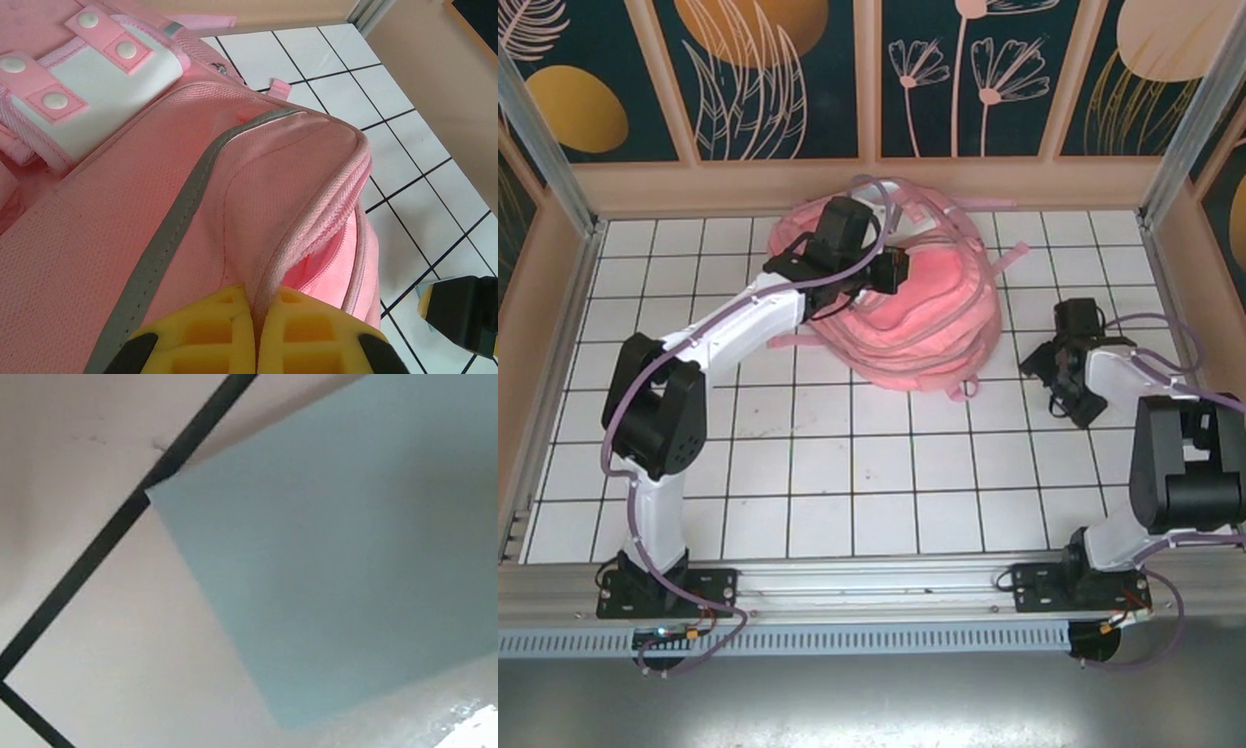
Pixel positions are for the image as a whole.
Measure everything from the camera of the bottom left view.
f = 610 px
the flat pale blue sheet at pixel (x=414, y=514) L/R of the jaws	Right
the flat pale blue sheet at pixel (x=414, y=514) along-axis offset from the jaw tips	2.2 centimetres
